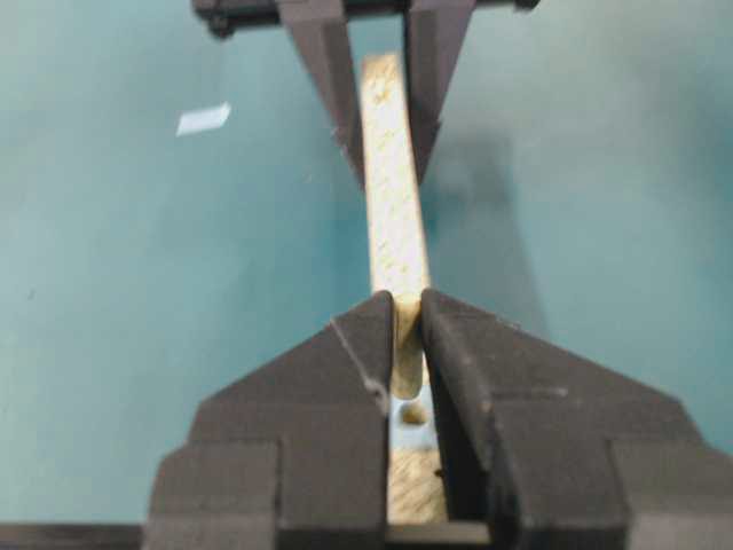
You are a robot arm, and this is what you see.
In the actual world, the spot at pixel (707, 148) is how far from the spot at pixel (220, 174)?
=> approx. 8.8 inches
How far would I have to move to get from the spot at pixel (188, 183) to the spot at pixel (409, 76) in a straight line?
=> approx. 4.9 inches
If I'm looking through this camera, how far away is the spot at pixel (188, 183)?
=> approx. 14.3 inches
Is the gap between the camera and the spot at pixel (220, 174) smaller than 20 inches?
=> yes
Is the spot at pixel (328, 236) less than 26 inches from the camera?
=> yes
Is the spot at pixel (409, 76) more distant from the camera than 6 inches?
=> yes
